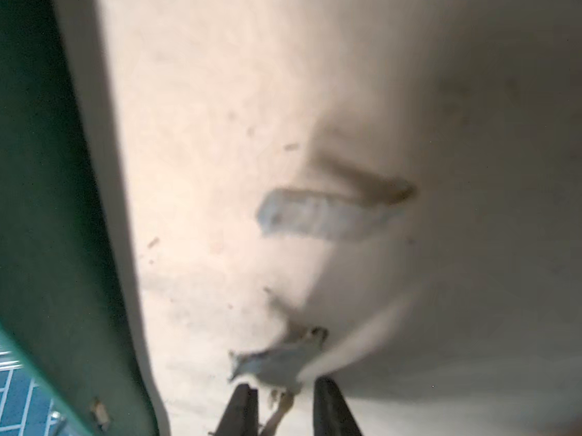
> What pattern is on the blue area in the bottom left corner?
grid of pale lines
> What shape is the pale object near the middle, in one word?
elongated
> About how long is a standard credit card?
about 8.6 cm
> How far is point (194, 14) to point (331, 419)? Answer in centimetres.
8 cm
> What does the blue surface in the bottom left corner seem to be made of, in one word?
tile
